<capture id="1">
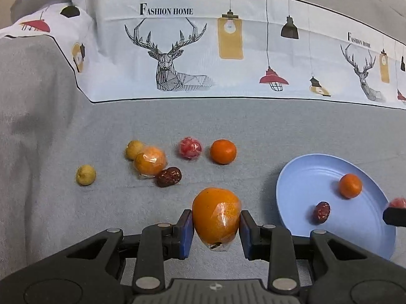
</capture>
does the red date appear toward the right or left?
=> right
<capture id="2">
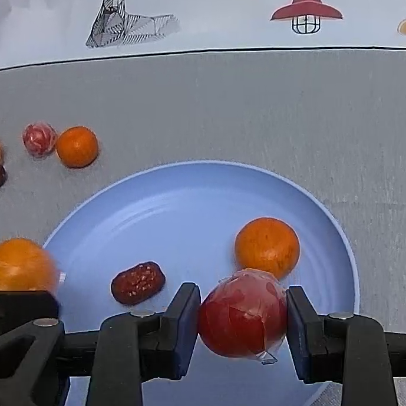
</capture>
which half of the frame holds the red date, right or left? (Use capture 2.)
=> left
